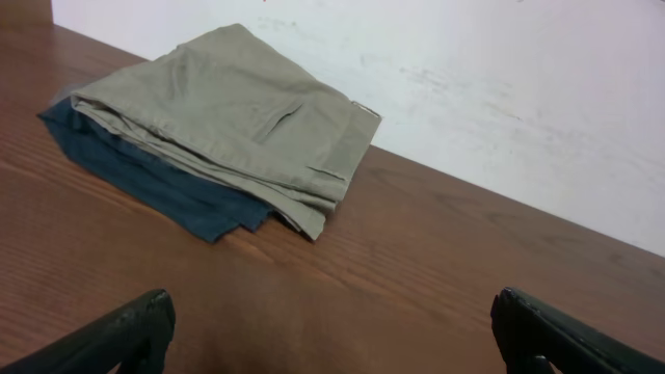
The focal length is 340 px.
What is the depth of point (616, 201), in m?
0.60
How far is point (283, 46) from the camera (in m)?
0.53
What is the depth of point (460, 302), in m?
0.35
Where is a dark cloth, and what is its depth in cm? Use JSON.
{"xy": [209, 208], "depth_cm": 31.6}
